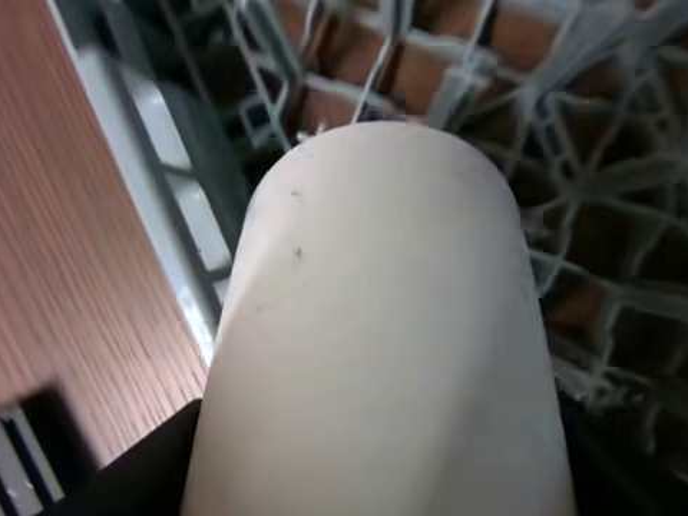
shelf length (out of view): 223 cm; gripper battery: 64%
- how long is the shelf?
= the shelf is 223 cm long.
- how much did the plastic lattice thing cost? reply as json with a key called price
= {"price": "can't tell from the photo"}
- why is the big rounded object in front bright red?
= it isn't red, it's a pale whitish colour.
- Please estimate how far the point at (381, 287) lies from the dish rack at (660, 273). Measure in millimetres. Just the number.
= 207
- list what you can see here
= a pale rounded object, a grey plastic rack or basket, a brown wood-look surface, something dark at the lower left
